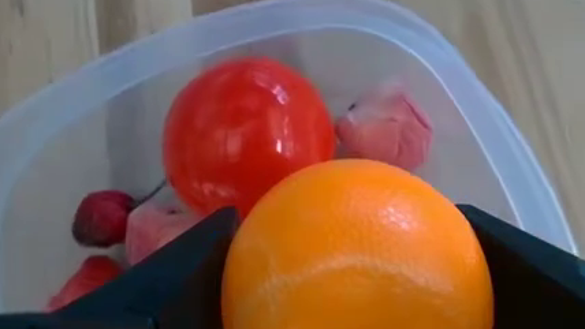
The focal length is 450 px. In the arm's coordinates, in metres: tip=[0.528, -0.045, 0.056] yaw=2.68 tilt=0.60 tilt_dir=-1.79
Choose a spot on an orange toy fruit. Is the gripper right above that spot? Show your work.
Orange toy fruit: at (356, 272)
Spot straight below the gripper: (351, 227)
Offset right in the picture ≈ 0.004 m
Offset up in the picture ≈ -0.009 m
Picture right, in the arm's axes = (cos(yaw), sin(yaw)) = (cos(2.68), sin(2.68)) = (-0.895, 0.445)
Picture up, in the arm's axes = (-sin(yaw), cos(yaw)) = (-0.445, -0.895)
Move = offset right × picture right + offset up × picture up = 0.004 × (-0.895, 0.445) + (-0.009) × (-0.445, -0.895) = (0.000, 0.010) m
Goal = tip + move = (0.528, -0.045) + (0.000, 0.010) = (0.528, -0.035) m
Length of the move = √(0.000² + 0.010²) = 0.010 m
Lined up (within 0.02 m)? 0.010 < 0.02, so yes
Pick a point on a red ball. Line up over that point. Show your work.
Red ball: at (248, 129)
Spot straight below the gripper: (351, 227)
Offset right in the picture ≈ -0.028 m
Offset up in the picture ≈ 0.026 m
Picture right, in the arm's axes = (cos(yaw), sin(yaw)) = (cos(2.68), sin(2.68)) = (-0.895, 0.445)
Picture up, in the arm's axes = (-sin(yaw), cos(yaw)) = (-0.445, -0.895)
Move = offset right × picture right + offset up × picture up = -0.028 × (-0.895, 0.445) + 0.026 × (-0.445, -0.895) = (0.013, -0.036) m
Goal = tip + move = (0.528, -0.045) + (0.013, -0.036) = (0.541, -0.081) m
Length of the move = √(0.013² + (-0.036)²) = 0.038 m
Already lined up (within 0.02 m)? 0.038 ≥ 0.02, so no
